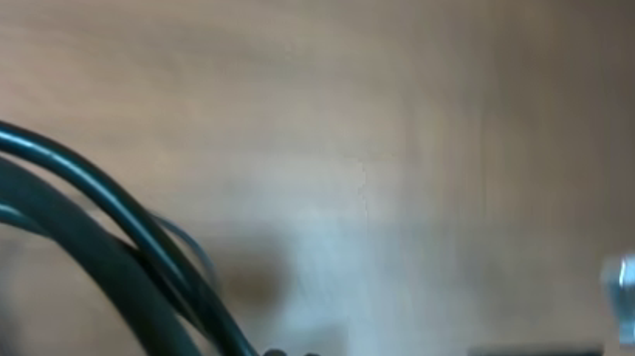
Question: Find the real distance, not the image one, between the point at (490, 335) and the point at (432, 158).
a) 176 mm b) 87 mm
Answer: a)

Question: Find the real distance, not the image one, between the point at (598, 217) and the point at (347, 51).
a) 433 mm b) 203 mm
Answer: a)

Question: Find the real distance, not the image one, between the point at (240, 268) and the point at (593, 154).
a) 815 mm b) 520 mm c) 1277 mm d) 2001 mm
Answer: b)

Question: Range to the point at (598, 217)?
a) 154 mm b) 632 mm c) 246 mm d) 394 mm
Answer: b)

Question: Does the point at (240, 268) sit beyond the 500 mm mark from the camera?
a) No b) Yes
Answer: a)

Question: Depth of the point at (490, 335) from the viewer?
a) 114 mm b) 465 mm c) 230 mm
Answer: b)

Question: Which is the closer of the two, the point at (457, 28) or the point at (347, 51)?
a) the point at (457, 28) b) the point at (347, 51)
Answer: b)

